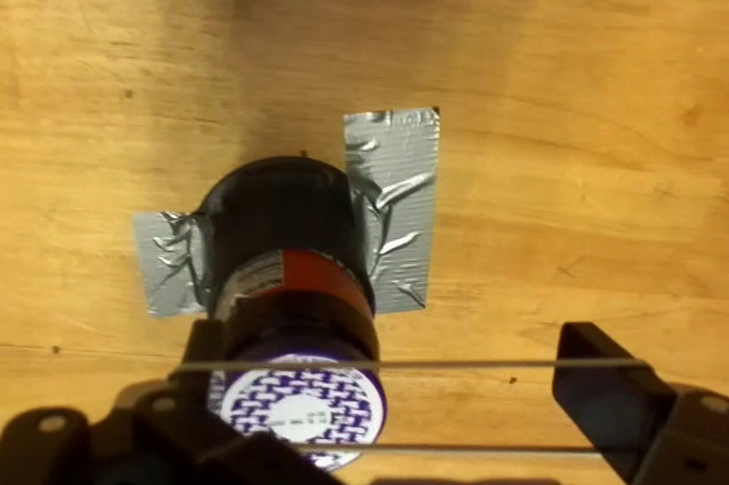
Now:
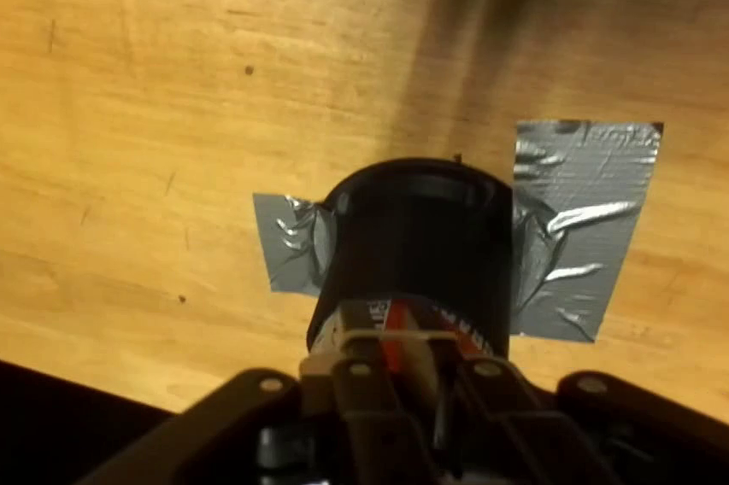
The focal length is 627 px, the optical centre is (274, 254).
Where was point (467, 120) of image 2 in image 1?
[307, 120]
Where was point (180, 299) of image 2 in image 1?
[54, 350]
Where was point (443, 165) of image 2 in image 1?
[294, 160]
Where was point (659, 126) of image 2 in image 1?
[436, 109]
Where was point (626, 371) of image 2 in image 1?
[452, 330]
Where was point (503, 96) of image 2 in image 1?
[331, 97]
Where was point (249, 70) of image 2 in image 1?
[129, 94]
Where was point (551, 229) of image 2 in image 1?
[379, 205]
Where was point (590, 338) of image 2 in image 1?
[422, 304]
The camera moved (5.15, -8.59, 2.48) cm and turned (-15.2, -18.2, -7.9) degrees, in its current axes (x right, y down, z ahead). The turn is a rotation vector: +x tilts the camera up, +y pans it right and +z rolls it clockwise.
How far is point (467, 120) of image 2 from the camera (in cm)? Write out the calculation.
Match in image 1: (307, 120)
Lens distortion: small
Corrected for the turn = (307, 120) rotated by (15.2, 18.2, 7.9) degrees = (568, -67)
Shift in y = -67 - 120 = -187 px
Pixels from centre = -67 - 254 = -321 px
Depth = (focal length * move down - pixels from centre * move ahead) / shift = (627 * (-8.59) - (-321) * 2.48) / (-187) = (-5385.93 - (-796.08)) / (-187) = -4589.85 / (-187) = 24.5 cm
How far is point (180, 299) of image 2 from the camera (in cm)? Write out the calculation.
Match in image 1: (54, 350)
Lens distortion: small
Corrected for the turn = (54, 350) rotated by (15.2, 18.2, 7.9) degrees = (263, 165)
Shift in y = 165 - 299 = -134 px
Pixels from centre = 165 - 254 = -89 px
Depth = (focal length * move down - pixels from centre * move ahead) / shift = (627 * (-8.59) - (-89) * 2.48) / (-134) = (-5385.93 - (-220.72)) / (-134) = -5165.21 / (-134) = 38.5 cm
